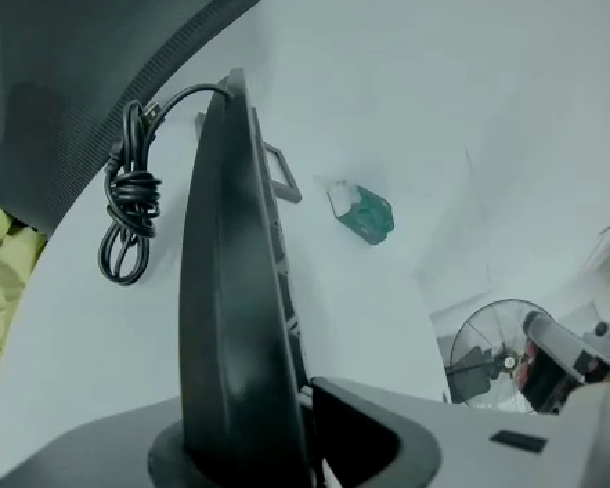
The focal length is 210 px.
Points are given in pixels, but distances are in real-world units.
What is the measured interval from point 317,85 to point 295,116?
0.225ft

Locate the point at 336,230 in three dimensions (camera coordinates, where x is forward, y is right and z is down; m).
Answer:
(0.425, 0.065, -0.029)

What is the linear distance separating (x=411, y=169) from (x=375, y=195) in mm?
130

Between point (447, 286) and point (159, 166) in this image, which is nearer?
point (159, 166)

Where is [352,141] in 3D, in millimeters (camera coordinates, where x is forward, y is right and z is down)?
(412, 97, -211)

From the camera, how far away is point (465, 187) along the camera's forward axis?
0.53 m

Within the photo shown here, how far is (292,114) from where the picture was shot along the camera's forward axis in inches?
14.11

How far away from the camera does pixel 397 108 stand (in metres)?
0.36

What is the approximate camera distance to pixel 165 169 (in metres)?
0.18

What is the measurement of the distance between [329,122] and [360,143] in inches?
3.11

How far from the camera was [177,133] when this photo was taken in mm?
221

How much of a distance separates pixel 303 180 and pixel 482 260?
3.310ft

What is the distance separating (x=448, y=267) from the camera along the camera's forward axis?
876mm

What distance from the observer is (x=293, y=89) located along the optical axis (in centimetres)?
32.5

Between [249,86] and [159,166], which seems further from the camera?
[249,86]

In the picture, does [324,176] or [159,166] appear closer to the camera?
[159,166]

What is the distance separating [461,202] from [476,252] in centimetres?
40.3

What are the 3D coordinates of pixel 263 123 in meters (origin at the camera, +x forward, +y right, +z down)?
(0.363, -0.073, -0.226)

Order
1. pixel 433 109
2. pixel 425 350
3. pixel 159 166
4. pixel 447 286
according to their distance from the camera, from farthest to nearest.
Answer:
pixel 447 286 > pixel 425 350 > pixel 433 109 > pixel 159 166

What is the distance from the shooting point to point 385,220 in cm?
46.5

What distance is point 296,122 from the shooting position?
37.1cm

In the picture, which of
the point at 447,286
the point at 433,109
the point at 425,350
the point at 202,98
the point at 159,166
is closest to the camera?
the point at 159,166

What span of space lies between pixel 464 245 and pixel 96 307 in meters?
1.03
